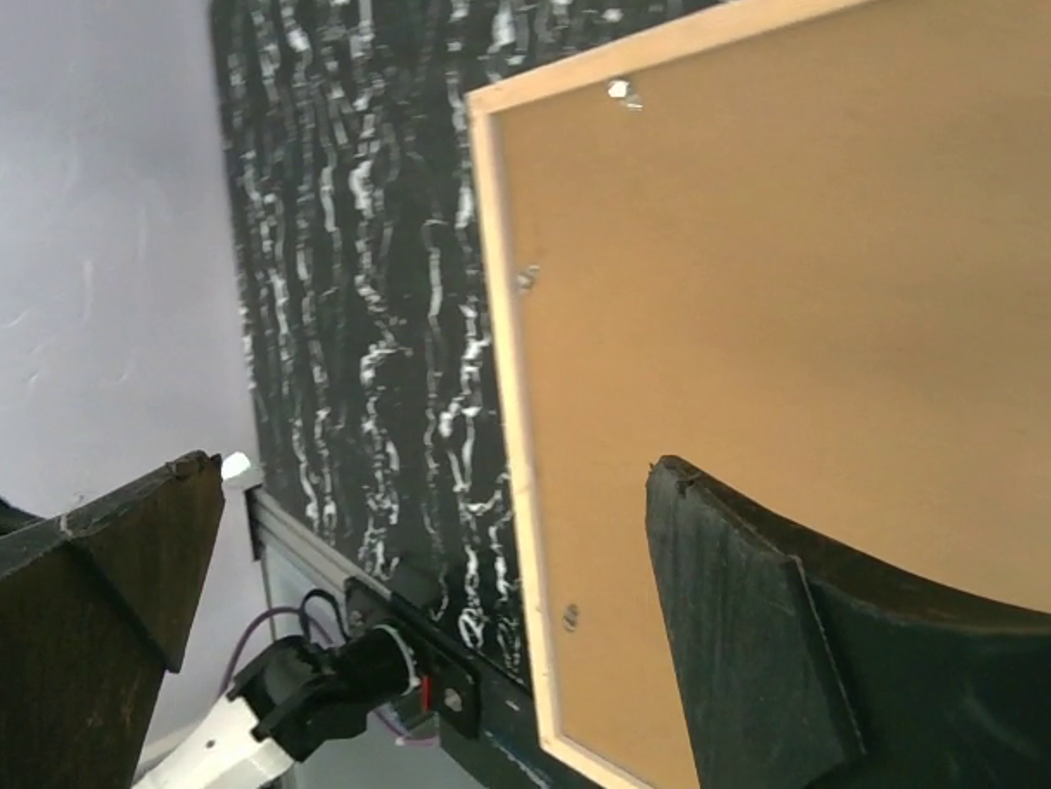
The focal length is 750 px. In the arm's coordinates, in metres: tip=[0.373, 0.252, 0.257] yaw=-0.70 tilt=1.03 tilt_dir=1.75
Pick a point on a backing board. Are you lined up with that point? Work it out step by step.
Backing board: at (840, 296)
Spot straight below the gripper: (907, 317)
Gap right in the image ≈ -0.027 m
Gap up in the image ≈ 0.005 m
Image right, in the arm's axes = (cos(yaw), sin(yaw)) = (cos(-0.70), sin(-0.70)) = (0.765, -0.644)
Image up, in the arm's axes = (-sin(yaw), cos(yaw)) = (0.644, 0.765)
Move = gap right × image right + gap up × image up = -0.027 × (0.765, -0.644) + 0.005 × (0.644, 0.765) = (-0.017, 0.021) m
New position = tip + move = (0.373, 0.252) + (-0.017, 0.021) = (0.356, 0.273) m
Distance to move = √((-0.017)² + 0.021²) = 0.027 m
Lined up (within 0.02 m)? 0.027 ≥ 0.02, so no
